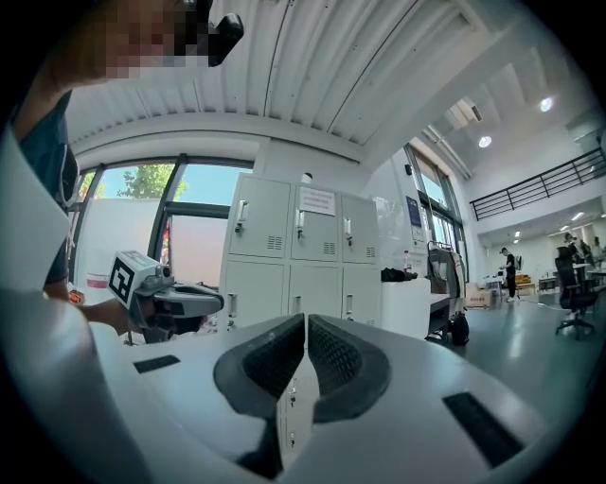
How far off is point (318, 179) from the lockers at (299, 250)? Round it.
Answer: 1.0 meters
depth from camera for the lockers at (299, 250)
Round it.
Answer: 0.7 meters
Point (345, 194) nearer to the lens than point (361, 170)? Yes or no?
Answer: yes
